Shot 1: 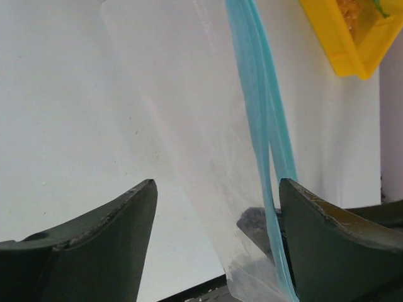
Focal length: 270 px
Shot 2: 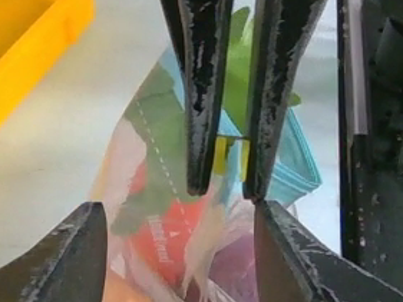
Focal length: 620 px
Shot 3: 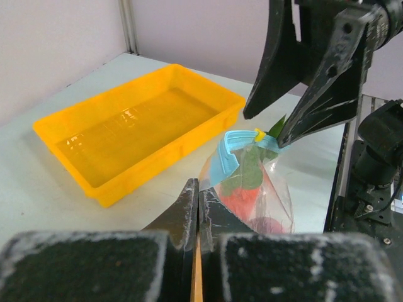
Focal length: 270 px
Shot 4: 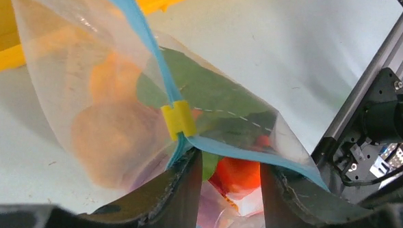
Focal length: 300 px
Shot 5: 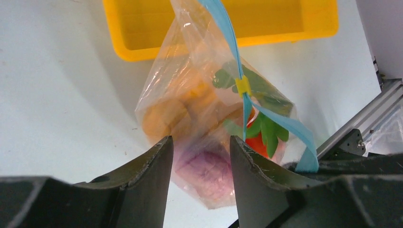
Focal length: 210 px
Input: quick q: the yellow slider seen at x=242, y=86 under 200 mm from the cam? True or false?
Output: True
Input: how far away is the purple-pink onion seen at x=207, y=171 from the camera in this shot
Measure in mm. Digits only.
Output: 187
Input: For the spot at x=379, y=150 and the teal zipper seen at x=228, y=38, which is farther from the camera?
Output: spot at x=379, y=150
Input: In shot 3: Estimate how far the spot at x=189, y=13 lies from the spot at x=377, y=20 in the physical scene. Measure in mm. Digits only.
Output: 684
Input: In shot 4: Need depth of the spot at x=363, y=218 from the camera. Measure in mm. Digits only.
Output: 38
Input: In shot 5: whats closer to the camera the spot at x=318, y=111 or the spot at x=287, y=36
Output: spot at x=287, y=36
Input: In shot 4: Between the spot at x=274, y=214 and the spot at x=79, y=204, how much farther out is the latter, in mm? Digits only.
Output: 224
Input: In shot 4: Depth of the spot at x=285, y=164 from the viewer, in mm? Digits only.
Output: 108
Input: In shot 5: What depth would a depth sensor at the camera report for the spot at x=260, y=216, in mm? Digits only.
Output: 72
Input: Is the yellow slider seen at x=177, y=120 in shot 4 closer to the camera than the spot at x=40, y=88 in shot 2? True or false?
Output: True
